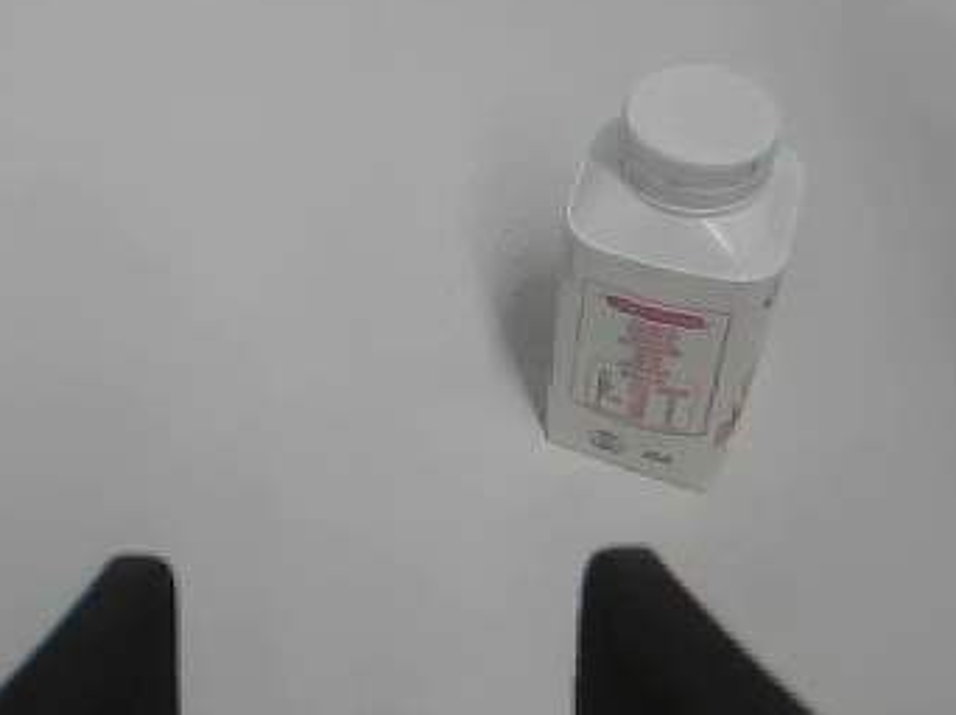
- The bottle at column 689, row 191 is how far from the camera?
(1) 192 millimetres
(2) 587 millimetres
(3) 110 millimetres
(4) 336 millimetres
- (4) 336 millimetres
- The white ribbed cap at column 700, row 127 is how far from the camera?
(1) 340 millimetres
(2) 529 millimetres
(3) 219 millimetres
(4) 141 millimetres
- (1) 340 millimetres
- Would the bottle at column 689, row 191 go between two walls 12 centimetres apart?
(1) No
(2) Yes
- (2) Yes
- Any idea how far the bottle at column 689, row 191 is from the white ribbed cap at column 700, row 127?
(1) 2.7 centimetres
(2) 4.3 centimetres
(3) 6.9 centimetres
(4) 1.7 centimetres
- (4) 1.7 centimetres
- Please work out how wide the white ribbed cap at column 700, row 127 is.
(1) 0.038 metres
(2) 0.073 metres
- (1) 0.038 metres
